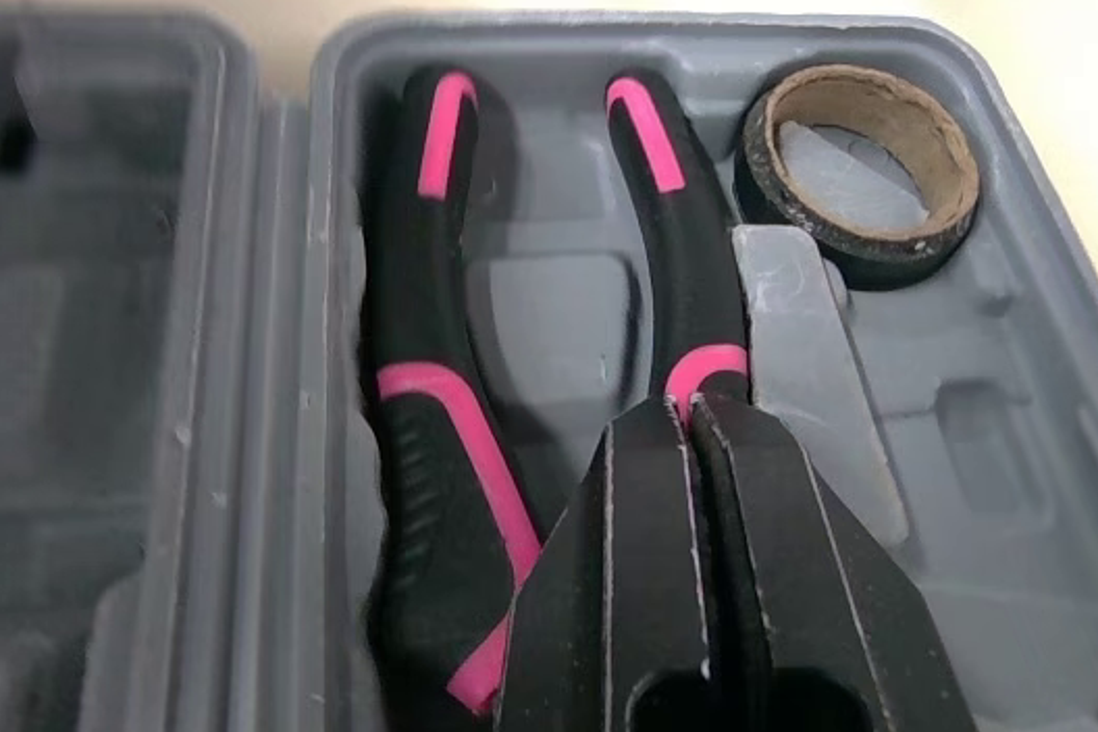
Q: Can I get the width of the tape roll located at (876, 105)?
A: Best guess: 4.0 cm.
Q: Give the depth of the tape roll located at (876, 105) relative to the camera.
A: Maybe 14.0 cm.
